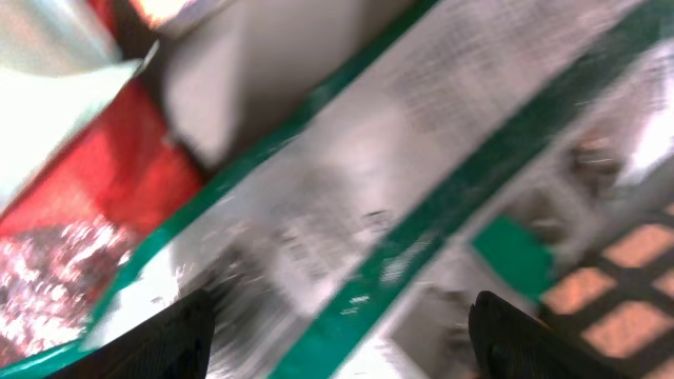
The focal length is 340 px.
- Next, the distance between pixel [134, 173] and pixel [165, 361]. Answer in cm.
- 6.0 centimeters
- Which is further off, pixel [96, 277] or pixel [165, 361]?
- pixel [96, 277]
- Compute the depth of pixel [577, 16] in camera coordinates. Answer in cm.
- 12.5 centimeters
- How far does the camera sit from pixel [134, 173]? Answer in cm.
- 10.6 centimeters
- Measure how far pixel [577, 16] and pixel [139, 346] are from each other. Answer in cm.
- 16.9 centimeters
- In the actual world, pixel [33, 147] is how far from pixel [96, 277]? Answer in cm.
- 4.4 centimeters
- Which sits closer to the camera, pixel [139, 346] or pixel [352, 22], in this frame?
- pixel [139, 346]
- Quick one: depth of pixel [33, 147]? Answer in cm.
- 8.0 centimeters
